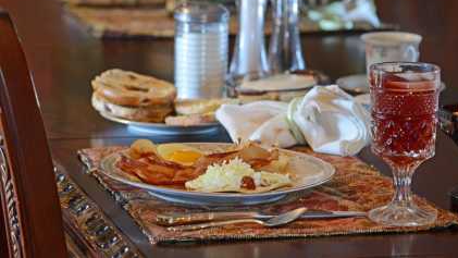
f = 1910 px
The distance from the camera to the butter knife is 2.09 m.
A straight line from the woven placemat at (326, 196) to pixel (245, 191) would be 0.11 m long.
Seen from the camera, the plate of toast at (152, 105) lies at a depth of 2.55 m.
